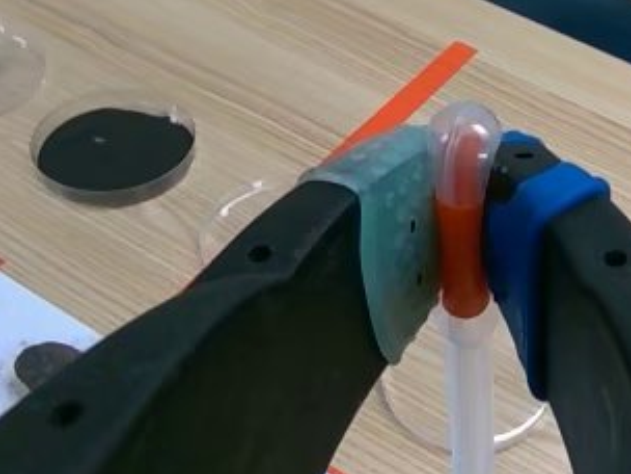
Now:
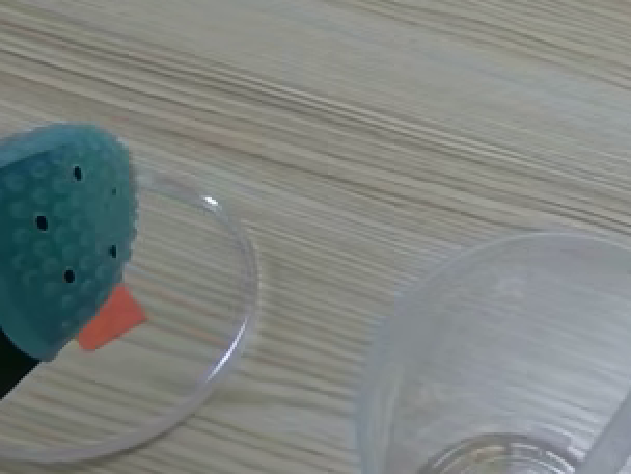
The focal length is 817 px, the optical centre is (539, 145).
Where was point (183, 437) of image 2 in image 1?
[515, 453]
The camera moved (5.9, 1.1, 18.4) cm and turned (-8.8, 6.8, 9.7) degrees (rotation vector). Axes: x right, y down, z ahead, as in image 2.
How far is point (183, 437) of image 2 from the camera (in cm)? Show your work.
Match in image 1: (515, 453)
Lens distortion: small
Without the rotation = (515, 453) rotated by (8.8, -6.8, -9.7) degrees = (461, 326)
Shift in x = 461 - 183 = 278 px
Pixels from centre = 461 - 539 = -78 px
Depth = (focal length × move right - pixels from centre × move ahead) / shift = (817 × 5.9 - (-78) × 18.4) / 278 = (4820.3 - (-1435.2)) / 278 = 6255.5 / 278 = 22.5 cm
